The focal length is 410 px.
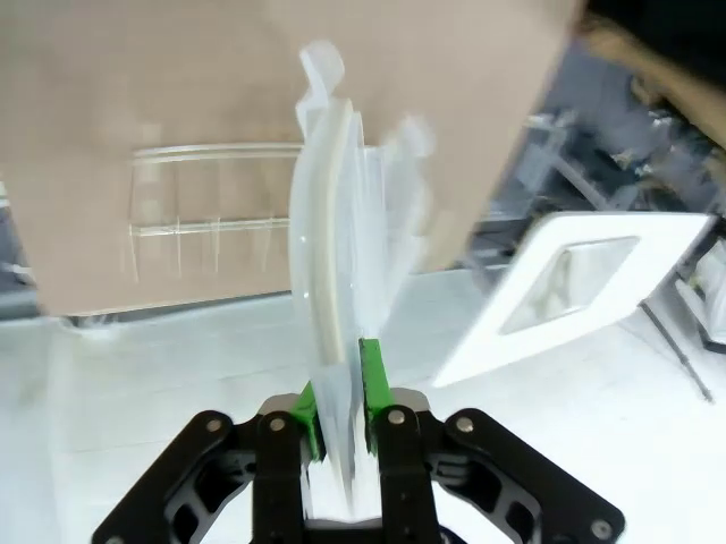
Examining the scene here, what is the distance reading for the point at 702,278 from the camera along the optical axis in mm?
2585

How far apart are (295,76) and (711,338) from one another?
3597 millimetres

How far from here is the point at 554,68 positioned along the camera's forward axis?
15.90 inches

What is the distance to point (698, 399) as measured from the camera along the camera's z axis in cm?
205.5

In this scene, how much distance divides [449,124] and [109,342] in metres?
1.605

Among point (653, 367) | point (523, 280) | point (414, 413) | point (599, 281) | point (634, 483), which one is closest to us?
point (414, 413)

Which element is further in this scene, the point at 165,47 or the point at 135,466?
the point at 135,466

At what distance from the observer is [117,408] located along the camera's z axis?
129.9 centimetres

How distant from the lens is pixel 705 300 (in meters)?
2.570

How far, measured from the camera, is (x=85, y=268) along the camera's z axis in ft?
1.247

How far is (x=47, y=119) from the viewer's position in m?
0.254

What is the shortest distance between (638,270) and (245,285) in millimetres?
1236

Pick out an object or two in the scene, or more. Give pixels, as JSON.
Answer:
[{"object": "translucent lid", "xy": [327, 262]}]

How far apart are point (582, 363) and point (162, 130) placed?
88.89 inches

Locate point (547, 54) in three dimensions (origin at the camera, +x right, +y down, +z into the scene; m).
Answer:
(0.202, -0.253, 0.386)

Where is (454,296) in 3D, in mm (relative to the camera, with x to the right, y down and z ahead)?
(464, 89, 2173)

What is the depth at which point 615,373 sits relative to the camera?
2.023 meters

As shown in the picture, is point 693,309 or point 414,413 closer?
point 414,413
